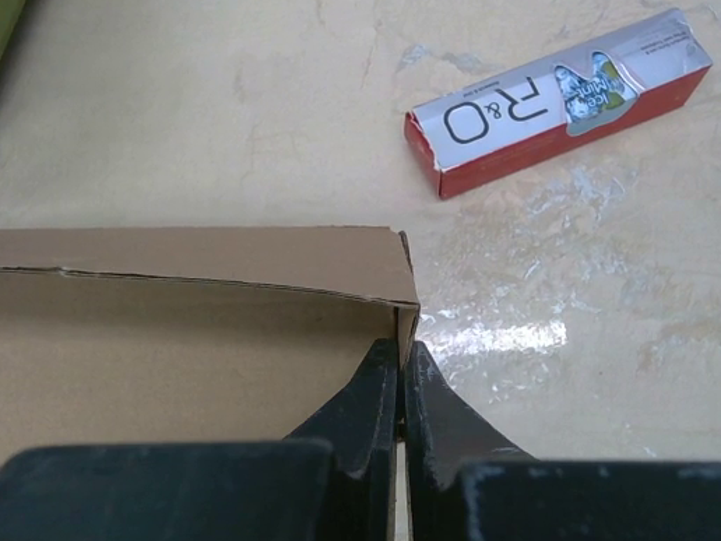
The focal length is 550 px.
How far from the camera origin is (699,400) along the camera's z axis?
312mm

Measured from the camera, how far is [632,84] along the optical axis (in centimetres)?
32.3

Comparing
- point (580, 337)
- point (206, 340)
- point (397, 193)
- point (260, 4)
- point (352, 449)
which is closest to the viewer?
point (352, 449)

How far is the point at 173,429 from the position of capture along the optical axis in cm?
15.6

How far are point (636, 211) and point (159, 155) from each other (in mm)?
317

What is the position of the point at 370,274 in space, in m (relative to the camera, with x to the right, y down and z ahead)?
(0.003, 0.001, 0.139)

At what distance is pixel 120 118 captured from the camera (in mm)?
389

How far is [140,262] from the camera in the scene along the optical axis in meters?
0.147

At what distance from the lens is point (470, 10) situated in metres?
0.392

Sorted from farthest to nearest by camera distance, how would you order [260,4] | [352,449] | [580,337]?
[260,4]
[580,337]
[352,449]

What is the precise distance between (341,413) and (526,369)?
0.256 metres

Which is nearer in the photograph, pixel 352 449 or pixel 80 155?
pixel 352 449

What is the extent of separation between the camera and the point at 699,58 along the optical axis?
32.3 centimetres

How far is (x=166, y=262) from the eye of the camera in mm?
146

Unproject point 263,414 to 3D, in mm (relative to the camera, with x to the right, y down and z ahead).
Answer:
(-27, 40, 153)

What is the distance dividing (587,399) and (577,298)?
62 millimetres

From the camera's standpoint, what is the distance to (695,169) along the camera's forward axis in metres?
0.349

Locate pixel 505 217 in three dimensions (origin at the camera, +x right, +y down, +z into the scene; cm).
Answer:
(9.4, -3.4, 35.1)

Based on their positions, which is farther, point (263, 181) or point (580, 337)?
point (263, 181)

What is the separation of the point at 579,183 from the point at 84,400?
0.309 meters

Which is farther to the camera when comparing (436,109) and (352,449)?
(436,109)

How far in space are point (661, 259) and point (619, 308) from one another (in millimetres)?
44

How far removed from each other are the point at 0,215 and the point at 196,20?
0.187 m
